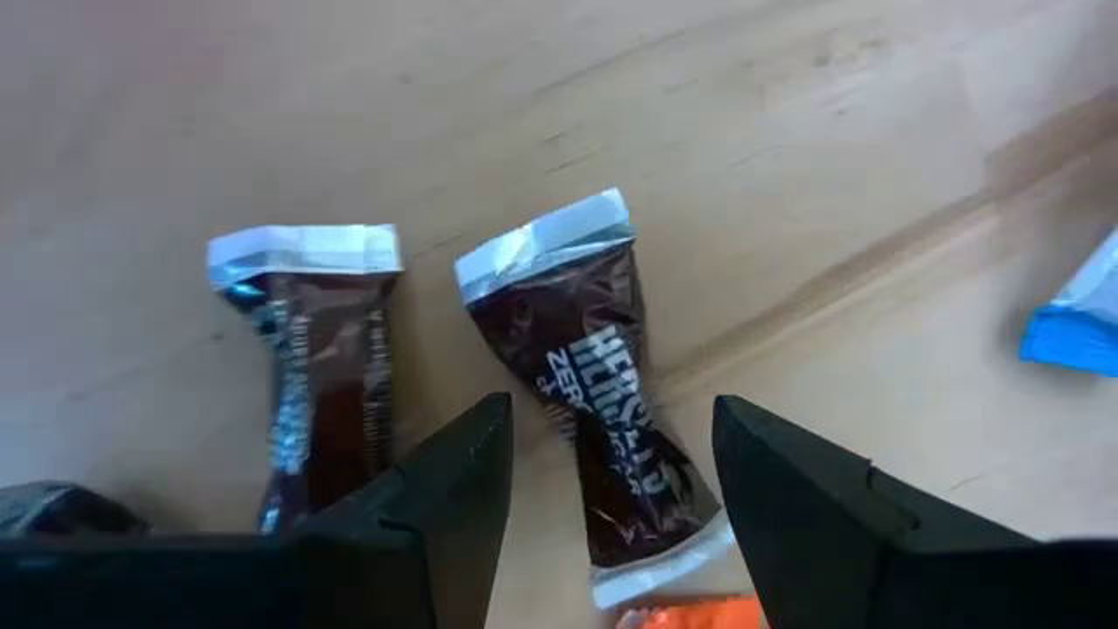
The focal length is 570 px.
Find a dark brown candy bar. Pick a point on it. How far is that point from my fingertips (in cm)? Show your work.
Where the fingertips would meet: at (616, 418), depth: about 11.0 cm
Dark brown candy bar: at (601, 411), depth: about 9.8 cm
Ahead = object depth - fingertip depth = 9.8 - 11.0 = -1.2 cm
Right of the fingertips: about -0.4 cm
Down from the fingertips: about -0.3 cm
Distance = sqrt(ahead^2 + right^2 + down^2) = sqrt((-1.2)^2 + (-0.4)^2 + (-0.3)^2) = 1.3 cm
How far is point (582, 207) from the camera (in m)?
0.098
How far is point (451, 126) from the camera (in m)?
0.101
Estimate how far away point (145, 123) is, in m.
0.096
